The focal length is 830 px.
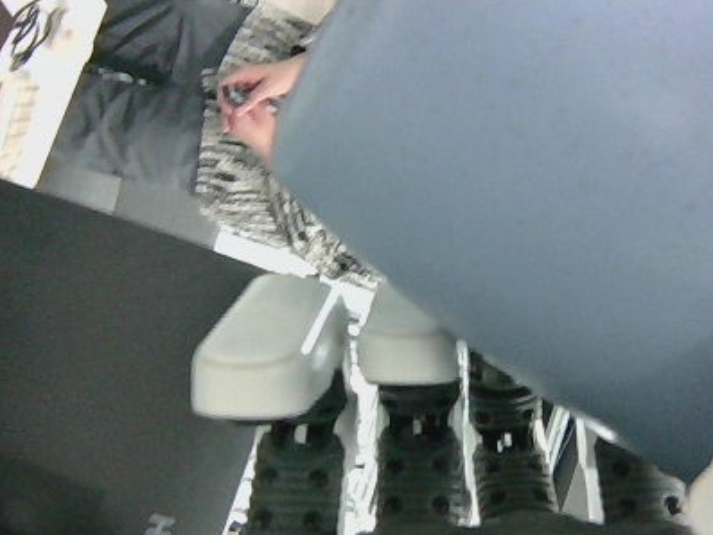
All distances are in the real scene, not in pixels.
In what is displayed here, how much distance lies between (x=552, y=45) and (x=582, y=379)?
43 millimetres

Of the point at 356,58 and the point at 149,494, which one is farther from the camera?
the point at 149,494

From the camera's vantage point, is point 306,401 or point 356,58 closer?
point 356,58

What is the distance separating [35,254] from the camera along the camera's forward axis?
0.645 metres

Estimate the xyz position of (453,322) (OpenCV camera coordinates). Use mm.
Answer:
(13, 8, 115)

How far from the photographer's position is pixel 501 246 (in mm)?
101

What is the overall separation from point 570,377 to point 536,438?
0.235 feet

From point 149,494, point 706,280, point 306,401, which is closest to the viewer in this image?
point 706,280

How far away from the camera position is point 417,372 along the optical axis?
0.471 ft

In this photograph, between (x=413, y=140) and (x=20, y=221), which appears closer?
(x=413, y=140)

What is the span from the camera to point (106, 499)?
64.2cm

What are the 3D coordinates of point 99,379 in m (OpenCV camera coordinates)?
(-0.191, 0.084, 0.644)

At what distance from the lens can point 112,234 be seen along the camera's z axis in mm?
653

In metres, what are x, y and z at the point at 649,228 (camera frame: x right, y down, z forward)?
(0.033, -0.004, 0.093)

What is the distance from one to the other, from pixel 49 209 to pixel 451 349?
559 millimetres

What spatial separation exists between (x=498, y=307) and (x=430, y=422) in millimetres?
61

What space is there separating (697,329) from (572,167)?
2.4 centimetres

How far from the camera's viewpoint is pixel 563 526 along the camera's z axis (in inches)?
4.11

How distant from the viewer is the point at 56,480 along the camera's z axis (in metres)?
0.642

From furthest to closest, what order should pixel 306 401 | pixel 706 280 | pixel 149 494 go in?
pixel 149 494
pixel 306 401
pixel 706 280

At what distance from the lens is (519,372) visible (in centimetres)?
11.5

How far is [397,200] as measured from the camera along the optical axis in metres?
0.106

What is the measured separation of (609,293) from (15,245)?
2.018ft
